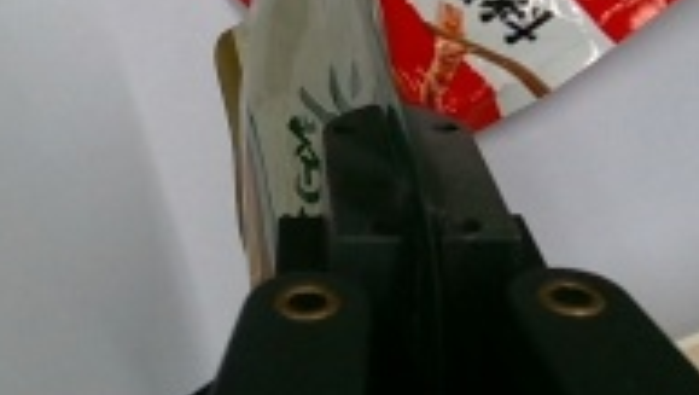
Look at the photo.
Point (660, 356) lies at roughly 6.7 cm from the camera.
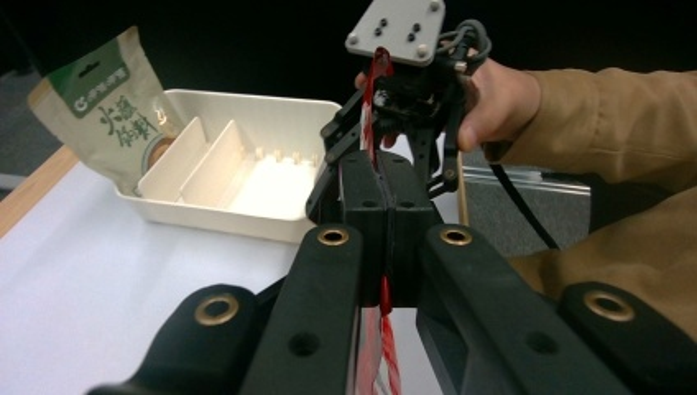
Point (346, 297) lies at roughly 6.0 cm from the camera.
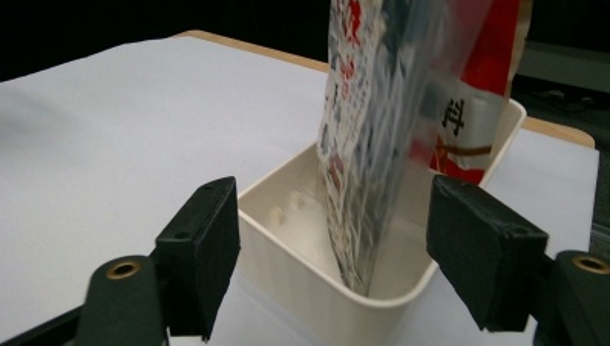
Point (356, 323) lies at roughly 17.1 cm from the camera.
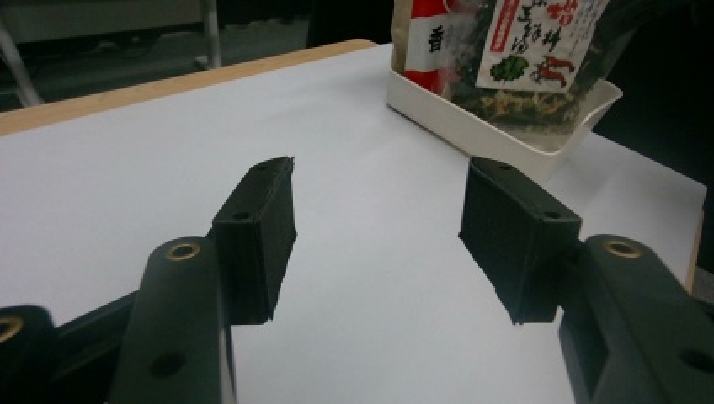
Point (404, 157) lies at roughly 39.5 cm from the camera.
